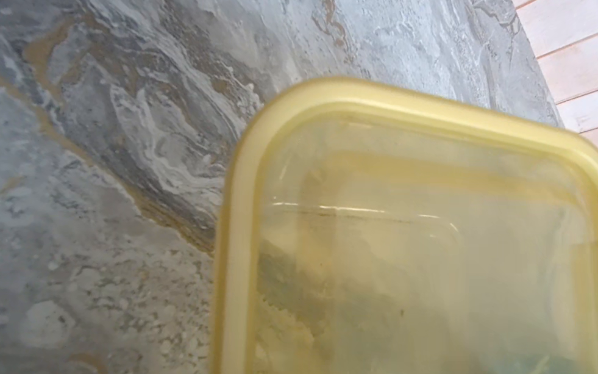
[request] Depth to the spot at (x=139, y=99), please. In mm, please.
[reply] 134 millimeters.
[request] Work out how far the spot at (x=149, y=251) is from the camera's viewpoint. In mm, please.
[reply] 128 millimeters.
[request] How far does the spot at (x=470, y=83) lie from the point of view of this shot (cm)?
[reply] 28.7 centimeters.
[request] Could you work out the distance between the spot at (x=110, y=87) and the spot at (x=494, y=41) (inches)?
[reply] 12.1 inches.
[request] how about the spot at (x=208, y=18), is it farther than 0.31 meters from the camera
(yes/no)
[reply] No.
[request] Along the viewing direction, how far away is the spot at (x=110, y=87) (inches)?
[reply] 5.1 inches.
